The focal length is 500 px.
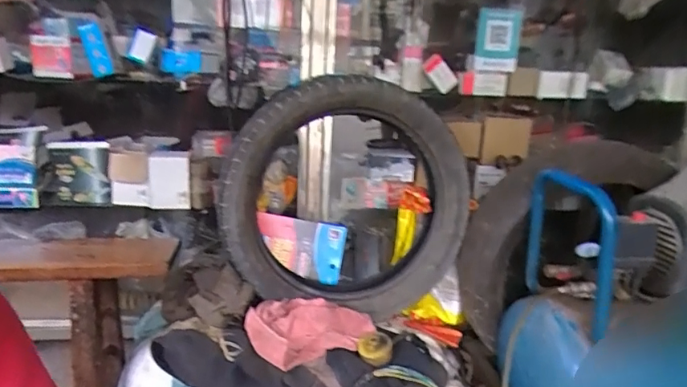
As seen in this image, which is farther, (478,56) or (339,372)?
(478,56)

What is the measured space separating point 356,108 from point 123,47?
0.61 m

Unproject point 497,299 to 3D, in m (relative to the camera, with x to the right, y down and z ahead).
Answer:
(0.334, 0.228, 1.073)

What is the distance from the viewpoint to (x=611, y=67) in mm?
1198

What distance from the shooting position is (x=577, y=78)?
1202 mm

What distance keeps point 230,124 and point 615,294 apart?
0.90 metres

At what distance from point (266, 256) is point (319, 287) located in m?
0.15

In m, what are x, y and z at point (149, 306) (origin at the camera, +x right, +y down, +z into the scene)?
(-0.482, 0.280, 1.233)

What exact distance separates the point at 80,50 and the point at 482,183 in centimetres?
99.8

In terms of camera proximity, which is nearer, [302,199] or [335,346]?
[335,346]

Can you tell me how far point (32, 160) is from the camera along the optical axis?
3.805 ft

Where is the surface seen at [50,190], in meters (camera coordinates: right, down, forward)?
(-0.734, -0.007, 1.241)

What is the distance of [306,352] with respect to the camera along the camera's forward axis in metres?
0.98

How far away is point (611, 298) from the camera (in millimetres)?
885

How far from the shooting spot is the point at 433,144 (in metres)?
1.17

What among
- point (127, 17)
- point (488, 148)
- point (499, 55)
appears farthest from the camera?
point (127, 17)

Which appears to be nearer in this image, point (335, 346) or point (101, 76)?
point (335, 346)

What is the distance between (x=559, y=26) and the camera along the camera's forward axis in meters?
1.84

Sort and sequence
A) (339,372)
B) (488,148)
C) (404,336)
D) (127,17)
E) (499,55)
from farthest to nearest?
(127,17), (488,148), (499,55), (404,336), (339,372)

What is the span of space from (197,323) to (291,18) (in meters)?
1.03

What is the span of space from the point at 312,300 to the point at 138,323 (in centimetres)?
46.8

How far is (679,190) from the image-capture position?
946 millimetres

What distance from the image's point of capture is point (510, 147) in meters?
1.31
